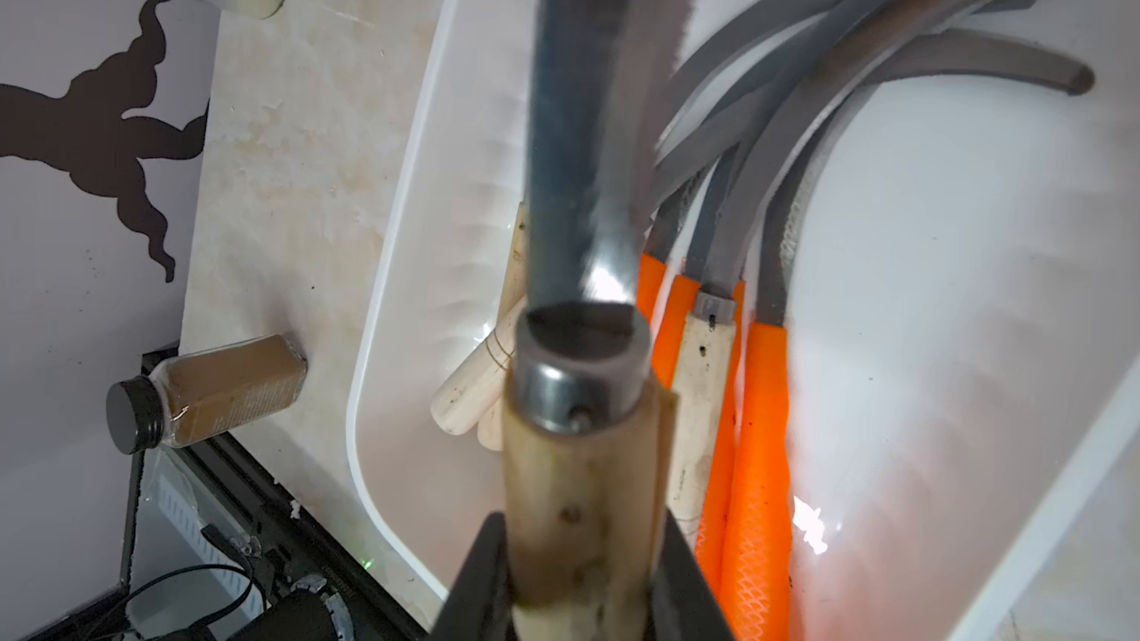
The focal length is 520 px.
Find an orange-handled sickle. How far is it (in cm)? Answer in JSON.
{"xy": [761, 534], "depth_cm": 22.7}
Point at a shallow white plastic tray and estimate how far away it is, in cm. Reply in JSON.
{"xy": [1002, 300], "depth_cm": 18.5}
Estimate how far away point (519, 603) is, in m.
0.078
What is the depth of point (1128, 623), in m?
0.185
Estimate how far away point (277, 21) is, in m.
0.387
